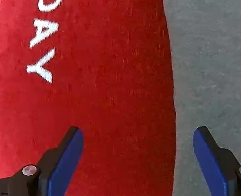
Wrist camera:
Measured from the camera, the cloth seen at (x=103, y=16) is 19.2 cm away.
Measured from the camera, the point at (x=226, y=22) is 12.9 cm away.
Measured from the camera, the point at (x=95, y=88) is 19.1 cm away.
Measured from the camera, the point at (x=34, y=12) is 20.5 cm away.
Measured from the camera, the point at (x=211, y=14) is 13.1 cm away.
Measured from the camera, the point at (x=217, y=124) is 13.2 cm away.
